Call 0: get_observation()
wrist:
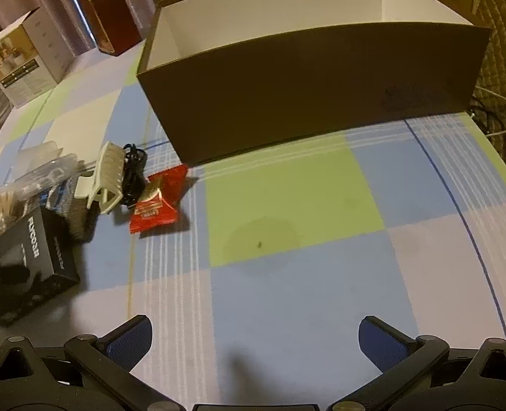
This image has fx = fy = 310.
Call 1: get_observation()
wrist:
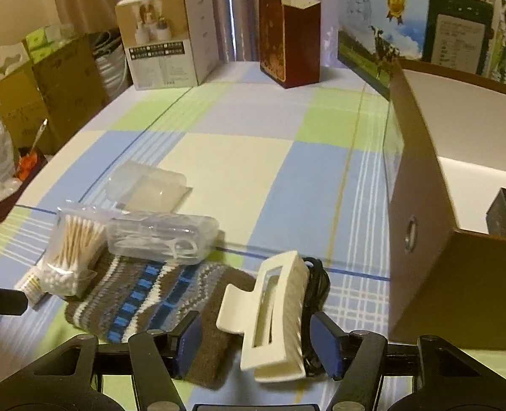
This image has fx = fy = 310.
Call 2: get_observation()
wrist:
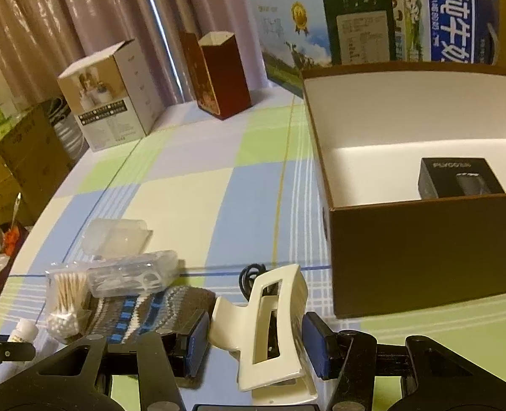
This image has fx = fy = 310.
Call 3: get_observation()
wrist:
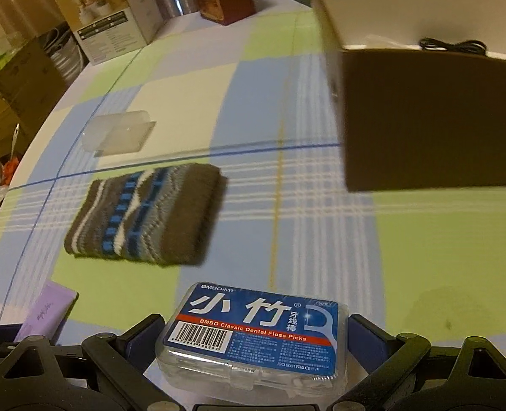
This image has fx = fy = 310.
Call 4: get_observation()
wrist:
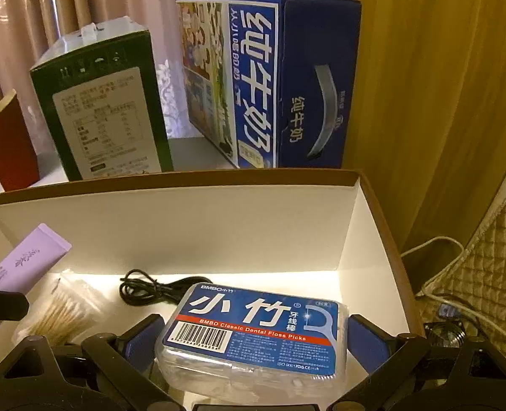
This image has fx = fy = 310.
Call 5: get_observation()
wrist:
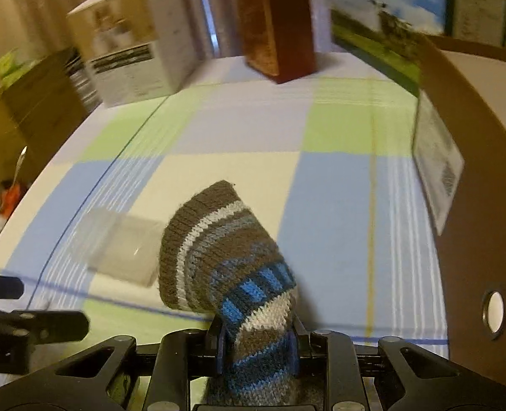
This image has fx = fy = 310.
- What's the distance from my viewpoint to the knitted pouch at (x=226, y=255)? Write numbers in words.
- twelve centimetres
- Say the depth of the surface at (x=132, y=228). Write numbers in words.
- twenty-seven centimetres
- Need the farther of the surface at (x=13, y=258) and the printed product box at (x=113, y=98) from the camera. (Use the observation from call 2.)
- the surface at (x=13, y=258)
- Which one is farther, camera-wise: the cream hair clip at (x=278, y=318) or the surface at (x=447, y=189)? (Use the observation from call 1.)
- the cream hair clip at (x=278, y=318)
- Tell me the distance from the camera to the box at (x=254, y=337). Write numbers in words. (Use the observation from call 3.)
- eleven centimetres
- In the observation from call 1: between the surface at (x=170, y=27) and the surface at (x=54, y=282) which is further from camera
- the surface at (x=170, y=27)
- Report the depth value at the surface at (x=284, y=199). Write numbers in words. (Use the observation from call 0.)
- twenty-eight centimetres
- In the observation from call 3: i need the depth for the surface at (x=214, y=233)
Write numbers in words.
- twenty-five centimetres
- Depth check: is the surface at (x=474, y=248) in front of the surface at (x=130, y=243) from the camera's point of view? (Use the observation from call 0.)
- yes
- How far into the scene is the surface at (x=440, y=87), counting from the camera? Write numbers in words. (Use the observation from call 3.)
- fifteen centimetres
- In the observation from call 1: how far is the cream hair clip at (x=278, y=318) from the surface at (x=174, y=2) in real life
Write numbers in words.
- forty-nine centimetres
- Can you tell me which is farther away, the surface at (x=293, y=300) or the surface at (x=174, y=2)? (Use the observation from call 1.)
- the surface at (x=174, y=2)
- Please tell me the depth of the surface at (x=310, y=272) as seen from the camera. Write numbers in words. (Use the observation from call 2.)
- twenty-eight centimetres
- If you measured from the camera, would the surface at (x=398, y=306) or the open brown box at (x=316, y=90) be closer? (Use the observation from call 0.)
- the surface at (x=398, y=306)
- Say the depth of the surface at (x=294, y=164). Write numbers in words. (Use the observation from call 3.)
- twenty-seven centimetres
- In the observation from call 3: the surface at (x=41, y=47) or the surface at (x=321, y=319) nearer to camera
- the surface at (x=321, y=319)
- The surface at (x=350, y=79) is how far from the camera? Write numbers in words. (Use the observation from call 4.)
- twenty-nine centimetres
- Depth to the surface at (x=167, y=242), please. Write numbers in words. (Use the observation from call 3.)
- twenty-three centimetres
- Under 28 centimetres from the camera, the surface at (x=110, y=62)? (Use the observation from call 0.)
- no
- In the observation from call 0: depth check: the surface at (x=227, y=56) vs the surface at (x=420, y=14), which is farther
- the surface at (x=420, y=14)
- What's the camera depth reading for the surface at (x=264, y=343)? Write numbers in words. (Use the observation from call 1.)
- seventeen centimetres
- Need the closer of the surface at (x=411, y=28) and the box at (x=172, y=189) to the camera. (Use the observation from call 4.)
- the box at (x=172, y=189)
